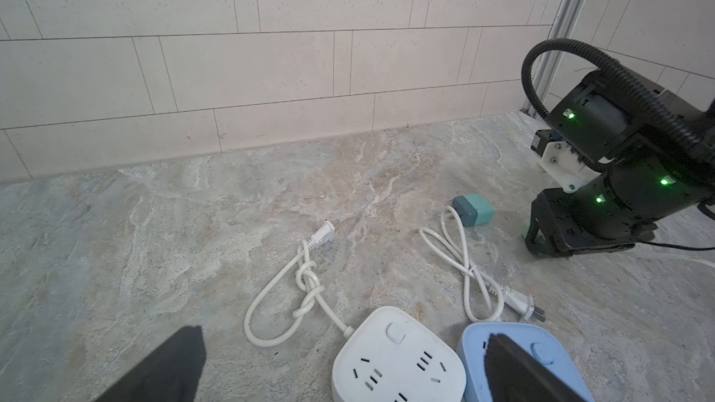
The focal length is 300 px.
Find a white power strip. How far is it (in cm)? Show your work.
Position in the image: (398, 372)
Edges: (334, 364), (462, 364)
Span in the image = 462 - 334 = 128 px
Real span ~ 11.3 cm
Depth = focal length * real span / span in the image = 300 * 11.3 / 128 = 26.5 cm
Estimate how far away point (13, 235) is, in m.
0.40
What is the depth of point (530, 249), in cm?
40.7
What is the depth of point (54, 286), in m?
0.34
